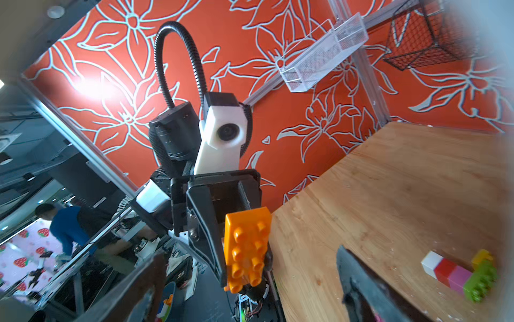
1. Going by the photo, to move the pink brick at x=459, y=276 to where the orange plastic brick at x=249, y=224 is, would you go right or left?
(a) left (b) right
(a)
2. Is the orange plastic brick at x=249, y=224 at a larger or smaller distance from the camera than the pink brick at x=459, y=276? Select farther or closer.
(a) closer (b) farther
(a)
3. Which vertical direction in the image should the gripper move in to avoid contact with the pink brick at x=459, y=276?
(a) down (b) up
(b)
